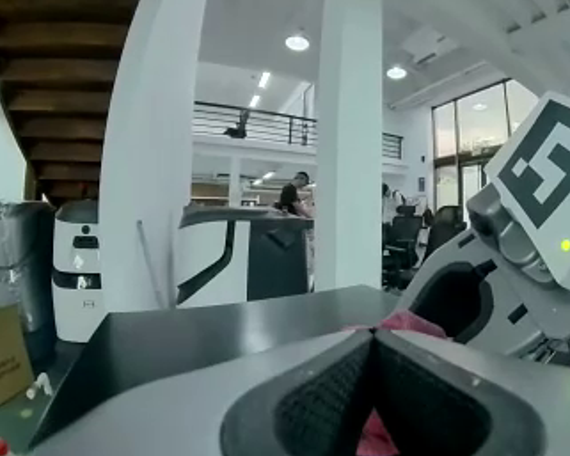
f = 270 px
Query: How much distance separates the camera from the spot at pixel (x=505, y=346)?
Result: Somewhere near 0.096 m.
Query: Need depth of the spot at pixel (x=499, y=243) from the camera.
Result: Estimated at 0.109 m.
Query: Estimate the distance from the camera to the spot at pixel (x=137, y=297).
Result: Around 1.213 m.
